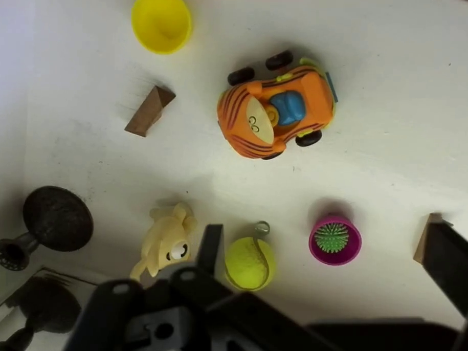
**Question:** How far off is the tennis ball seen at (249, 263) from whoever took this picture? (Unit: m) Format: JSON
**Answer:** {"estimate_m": 0.43}

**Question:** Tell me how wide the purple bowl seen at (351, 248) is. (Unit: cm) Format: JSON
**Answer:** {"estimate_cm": 6}

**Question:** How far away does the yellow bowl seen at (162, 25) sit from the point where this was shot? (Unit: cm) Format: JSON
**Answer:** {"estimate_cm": 39}

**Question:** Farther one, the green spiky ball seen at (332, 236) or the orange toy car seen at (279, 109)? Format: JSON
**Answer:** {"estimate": "green spiky ball"}

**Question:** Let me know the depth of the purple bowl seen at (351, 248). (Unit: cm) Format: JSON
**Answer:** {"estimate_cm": 44}

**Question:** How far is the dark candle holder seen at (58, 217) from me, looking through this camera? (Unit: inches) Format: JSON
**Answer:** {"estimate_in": 20}

